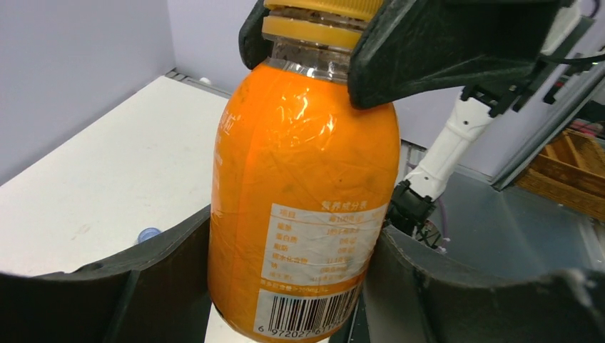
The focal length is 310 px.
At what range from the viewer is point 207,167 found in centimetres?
72.9

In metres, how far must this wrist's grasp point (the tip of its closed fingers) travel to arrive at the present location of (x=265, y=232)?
0.062

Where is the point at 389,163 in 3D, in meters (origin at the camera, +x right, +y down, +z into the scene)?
(0.025, -0.003, 0.088)

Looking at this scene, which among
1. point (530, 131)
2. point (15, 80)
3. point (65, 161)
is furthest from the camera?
point (530, 131)

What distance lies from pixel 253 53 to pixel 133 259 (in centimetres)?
7.2

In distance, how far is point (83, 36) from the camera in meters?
0.665

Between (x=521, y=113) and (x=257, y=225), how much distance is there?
0.853 metres

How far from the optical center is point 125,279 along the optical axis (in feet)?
0.214

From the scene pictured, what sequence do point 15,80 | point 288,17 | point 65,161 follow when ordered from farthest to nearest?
point 65,161
point 15,80
point 288,17

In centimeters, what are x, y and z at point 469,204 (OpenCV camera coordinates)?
(42.9, 7.5, 78.2)

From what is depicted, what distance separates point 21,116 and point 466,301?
0.817 m

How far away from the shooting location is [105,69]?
752mm

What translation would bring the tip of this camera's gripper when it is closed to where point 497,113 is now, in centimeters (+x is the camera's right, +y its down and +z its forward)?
(28.2, -10.4, 28.0)

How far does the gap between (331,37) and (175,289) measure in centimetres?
8.3

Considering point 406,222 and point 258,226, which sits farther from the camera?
point 406,222

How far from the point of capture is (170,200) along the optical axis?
65.1 cm

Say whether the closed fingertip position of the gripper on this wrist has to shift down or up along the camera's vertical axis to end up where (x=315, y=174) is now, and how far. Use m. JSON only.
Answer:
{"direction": "up", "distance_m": 0.017}

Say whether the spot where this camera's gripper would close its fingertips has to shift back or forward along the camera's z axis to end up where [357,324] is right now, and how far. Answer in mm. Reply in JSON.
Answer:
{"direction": "forward", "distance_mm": 391}

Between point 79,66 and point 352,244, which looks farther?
point 79,66

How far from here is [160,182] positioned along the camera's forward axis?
67.7 cm

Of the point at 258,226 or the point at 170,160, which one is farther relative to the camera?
the point at 170,160

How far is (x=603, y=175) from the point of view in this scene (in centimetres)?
89.9

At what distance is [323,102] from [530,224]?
908 mm

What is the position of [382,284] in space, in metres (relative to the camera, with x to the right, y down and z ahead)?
(0.027, 0.035, 0.100)

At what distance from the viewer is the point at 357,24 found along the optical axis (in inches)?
3.10

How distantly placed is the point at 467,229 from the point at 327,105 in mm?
768

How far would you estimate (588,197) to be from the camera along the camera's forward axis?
0.795 metres
